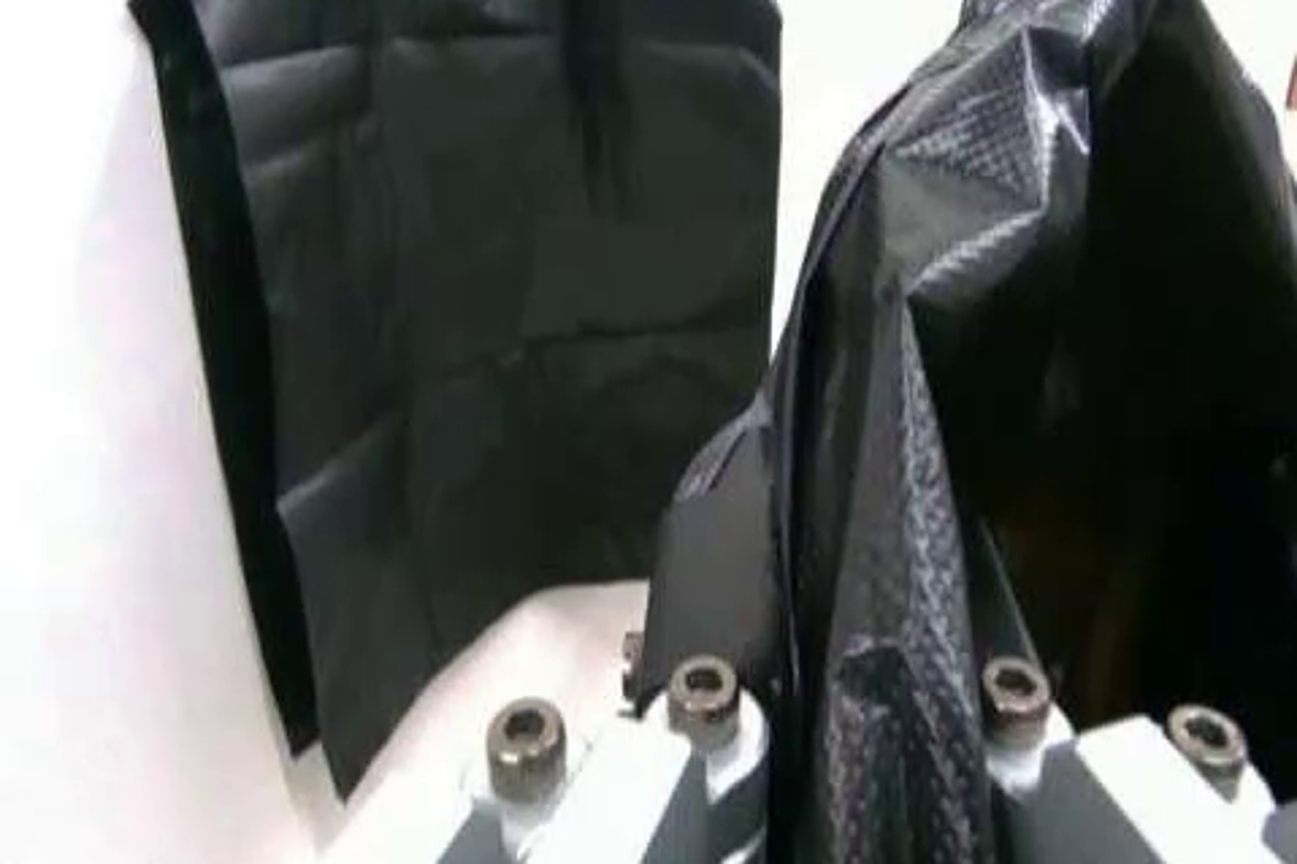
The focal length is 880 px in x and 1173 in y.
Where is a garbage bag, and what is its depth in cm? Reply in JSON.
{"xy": [472, 101], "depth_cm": 40.8}
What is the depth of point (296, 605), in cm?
38.2
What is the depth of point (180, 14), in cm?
32.7
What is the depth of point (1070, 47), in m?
0.130
